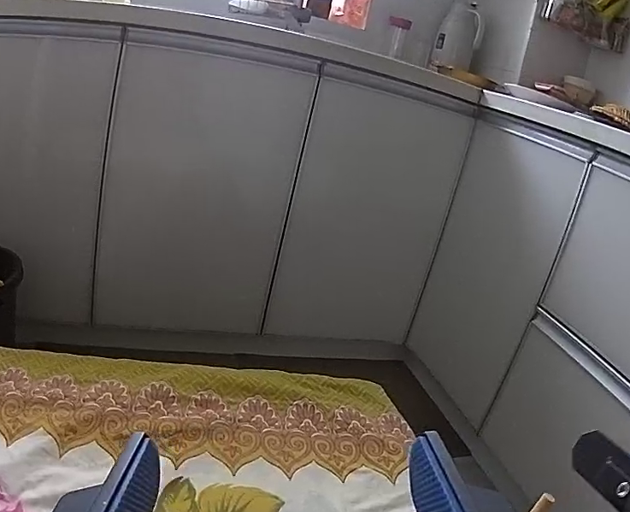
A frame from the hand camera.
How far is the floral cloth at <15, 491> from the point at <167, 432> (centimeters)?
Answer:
18.5 cm
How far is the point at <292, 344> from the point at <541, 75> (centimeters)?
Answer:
109.9 cm
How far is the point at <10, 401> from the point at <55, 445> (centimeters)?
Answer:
8.9 cm
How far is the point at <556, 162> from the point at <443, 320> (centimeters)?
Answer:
48.9 cm
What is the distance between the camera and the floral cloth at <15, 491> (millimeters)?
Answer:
398 mm
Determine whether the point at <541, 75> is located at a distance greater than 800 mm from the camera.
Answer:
Yes
